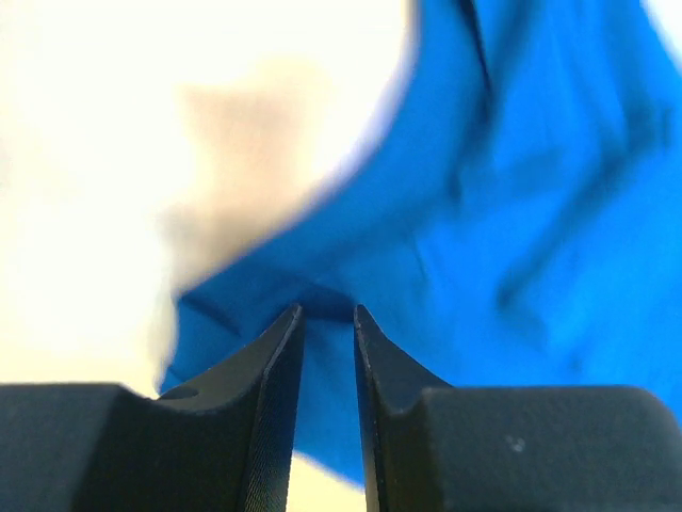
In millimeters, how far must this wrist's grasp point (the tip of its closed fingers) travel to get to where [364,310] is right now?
19

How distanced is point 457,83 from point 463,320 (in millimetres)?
88

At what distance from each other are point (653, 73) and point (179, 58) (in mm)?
160

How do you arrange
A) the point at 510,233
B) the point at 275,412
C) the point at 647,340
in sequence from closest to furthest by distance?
the point at 275,412
the point at 510,233
the point at 647,340

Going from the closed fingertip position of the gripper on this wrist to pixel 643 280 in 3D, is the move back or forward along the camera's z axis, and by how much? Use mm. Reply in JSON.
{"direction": "forward", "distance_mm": 25}

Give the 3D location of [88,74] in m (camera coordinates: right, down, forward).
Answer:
(-0.072, -0.053, 0.117)

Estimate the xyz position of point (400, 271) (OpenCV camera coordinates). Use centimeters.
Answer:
(2.1, 0.4, 15.4)

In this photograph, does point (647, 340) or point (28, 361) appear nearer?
point (28, 361)

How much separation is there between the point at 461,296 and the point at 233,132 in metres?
0.10

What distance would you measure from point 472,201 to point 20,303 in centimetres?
15.5

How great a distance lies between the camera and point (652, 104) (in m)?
0.15

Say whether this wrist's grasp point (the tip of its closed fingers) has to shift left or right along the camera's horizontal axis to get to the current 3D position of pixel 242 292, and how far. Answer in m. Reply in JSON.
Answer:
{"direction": "left", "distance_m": 0.029}

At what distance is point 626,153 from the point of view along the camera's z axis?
154mm

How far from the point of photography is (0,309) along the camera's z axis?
0.427 feet

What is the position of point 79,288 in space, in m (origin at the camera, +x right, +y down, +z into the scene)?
(-0.086, 0.009, 0.134)

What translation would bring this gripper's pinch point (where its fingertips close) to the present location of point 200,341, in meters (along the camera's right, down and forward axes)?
(-0.045, 0.010, 0.000)

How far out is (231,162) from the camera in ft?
0.44

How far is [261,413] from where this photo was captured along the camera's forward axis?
81 mm

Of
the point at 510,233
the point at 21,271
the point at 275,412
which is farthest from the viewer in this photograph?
the point at 510,233

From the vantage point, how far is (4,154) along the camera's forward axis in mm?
118

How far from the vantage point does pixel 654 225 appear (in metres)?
0.17

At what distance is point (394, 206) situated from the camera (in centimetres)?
14.8

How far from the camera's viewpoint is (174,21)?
11.8 cm

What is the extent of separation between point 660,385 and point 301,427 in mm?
169

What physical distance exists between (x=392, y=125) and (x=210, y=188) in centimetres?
6.4

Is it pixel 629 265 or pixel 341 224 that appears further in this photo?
pixel 629 265

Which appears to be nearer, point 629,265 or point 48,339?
point 48,339
